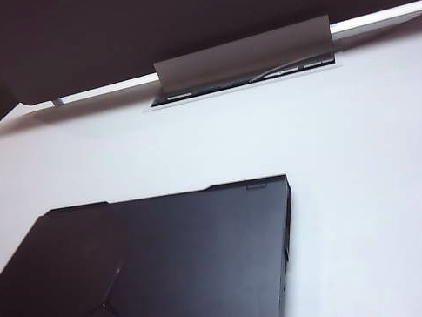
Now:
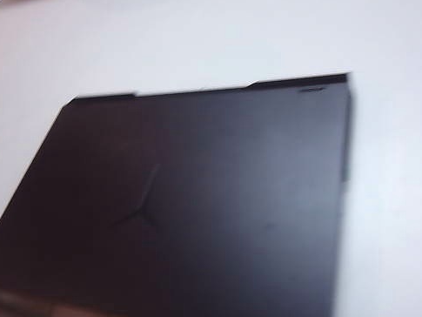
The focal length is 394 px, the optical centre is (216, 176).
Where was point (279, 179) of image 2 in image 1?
[232, 262]
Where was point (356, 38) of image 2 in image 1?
[292, 149]
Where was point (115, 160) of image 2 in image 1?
[84, 259]
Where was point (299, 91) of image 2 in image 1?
[247, 190]
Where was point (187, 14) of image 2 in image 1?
[155, 137]
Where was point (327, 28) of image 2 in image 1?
[269, 142]
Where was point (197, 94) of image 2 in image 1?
[162, 198]
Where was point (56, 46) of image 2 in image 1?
[38, 169]
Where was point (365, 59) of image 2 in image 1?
[300, 164]
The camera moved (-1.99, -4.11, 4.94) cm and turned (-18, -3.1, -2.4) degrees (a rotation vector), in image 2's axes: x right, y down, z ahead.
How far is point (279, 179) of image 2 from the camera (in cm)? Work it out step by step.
In image 1: (232, 262)
Lens distortion: small
Corrected for the turn = (232, 262) rotated by (18, 3.1, 2.4) degrees = (252, 138)
Parallax in y = 138 - 179 = -41 px
Pixels from centre = 138 - 176 = -38 px
Depth = (focal length × move down - pixels from centre × move ahead) / parallax = (394 × (-4.11) - (-38) × 4.94) / (-41) = (-1619.34 - (-187.72)) / (-41) = -1431.62 / (-41) = 34.9 cm
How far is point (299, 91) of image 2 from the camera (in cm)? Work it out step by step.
In image 1: (247, 190)
Lens distortion: small
Corrected for the turn = (247, 190) rotated by (18, 3.1, 2.4) degrees = (272, 65)
Parallax in x = 272 - 299 = -27 px
Pixels from centre = 272 - 216 = 56 px
Depth = (focal length × move right - pixels from centre × move ahead) / parallax = (394 × (-1.99) - 56 × 4.94) / (-27) = (-784.06 - 276.64) / (-27) = -1060.7 / (-27) = 39.3 cm
